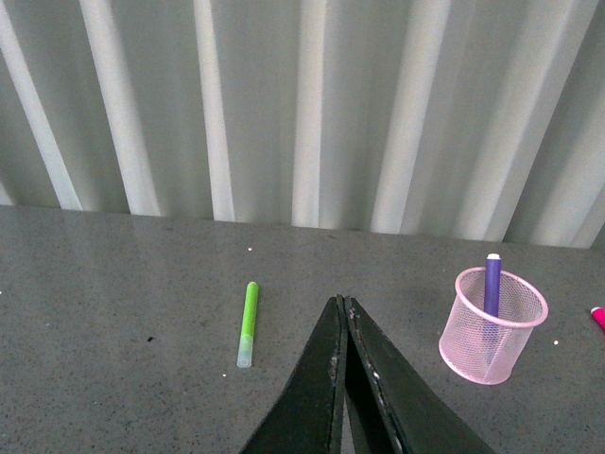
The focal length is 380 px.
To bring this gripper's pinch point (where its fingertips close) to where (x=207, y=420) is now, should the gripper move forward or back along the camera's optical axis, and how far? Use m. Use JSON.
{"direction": "forward", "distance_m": 0.255}

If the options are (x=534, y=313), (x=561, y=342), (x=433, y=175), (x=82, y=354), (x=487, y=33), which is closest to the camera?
(x=534, y=313)

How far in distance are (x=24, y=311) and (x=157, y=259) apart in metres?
0.177

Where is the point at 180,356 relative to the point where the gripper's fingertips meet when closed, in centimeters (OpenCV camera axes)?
(-14.6, 11.7, 32.0)

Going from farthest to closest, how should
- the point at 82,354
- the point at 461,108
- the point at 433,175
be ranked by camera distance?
the point at 433,175 > the point at 461,108 > the point at 82,354

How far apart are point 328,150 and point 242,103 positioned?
0.494 feet

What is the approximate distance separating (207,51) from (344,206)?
0.330 m

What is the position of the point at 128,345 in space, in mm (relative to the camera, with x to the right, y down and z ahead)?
(-201, 130, 431)

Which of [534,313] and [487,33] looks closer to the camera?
[534,313]

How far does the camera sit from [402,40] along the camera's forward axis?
0.526 m

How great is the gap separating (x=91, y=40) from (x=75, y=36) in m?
0.061

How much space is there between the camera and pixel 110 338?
440 millimetres

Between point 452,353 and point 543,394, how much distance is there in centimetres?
10.0

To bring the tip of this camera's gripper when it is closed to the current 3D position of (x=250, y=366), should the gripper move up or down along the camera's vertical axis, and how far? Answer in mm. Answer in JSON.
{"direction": "down", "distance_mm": 126}

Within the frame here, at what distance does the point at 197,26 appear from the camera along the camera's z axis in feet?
1.676

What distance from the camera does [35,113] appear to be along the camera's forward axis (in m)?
0.583

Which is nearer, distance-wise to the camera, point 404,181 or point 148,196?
point 404,181

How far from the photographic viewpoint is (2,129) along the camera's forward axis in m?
0.639

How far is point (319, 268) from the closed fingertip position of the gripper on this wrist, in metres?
0.479

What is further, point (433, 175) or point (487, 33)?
point (433, 175)

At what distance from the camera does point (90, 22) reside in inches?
20.10

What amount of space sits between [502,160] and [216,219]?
19.45 inches

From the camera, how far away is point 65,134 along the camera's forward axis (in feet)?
2.013

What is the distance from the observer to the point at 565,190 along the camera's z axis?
2.060ft

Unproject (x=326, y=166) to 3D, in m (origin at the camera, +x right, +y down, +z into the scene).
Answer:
(0.039, -0.106, 0.612)

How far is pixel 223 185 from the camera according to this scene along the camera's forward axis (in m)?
0.643

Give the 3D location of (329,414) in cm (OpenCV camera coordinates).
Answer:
(0.4, 2.9, 6.0)
